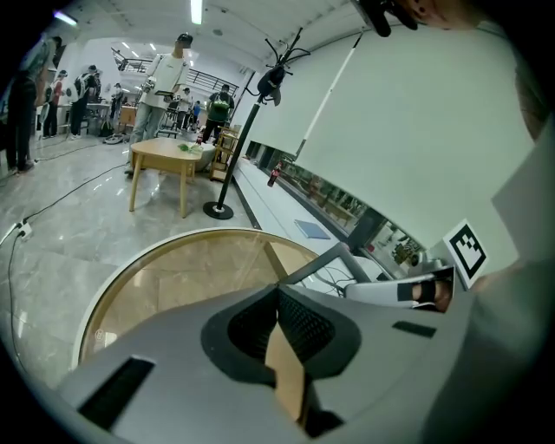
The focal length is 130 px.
(1) Of the coat stand at [237, 154] and the wooden work table at [166, 156], which is a longer way from the camera? Tell me briefly.
Solution: The coat stand, I'd say.
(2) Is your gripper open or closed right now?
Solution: Your gripper looks closed or nearly closed, with its jaws close together.
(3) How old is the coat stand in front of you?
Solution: Can't tell from the photo.
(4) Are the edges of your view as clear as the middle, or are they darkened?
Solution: The view is darkened at the edges, with black corners around the wide-angle image.
(5) Estimate the camera's range to pixel [285, 323]. Report lengths in metres. Tell me briefly.
Solution: 0.085 m from the camera.
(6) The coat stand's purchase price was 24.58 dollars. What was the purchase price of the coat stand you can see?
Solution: 24.58 dollars
(7) Find the distance between the coat stand at [237, 154] and the wooden work table at [166, 156]. Report lengths in metres. Tell me briefly.
Solution: Estimated: 0.528 m.
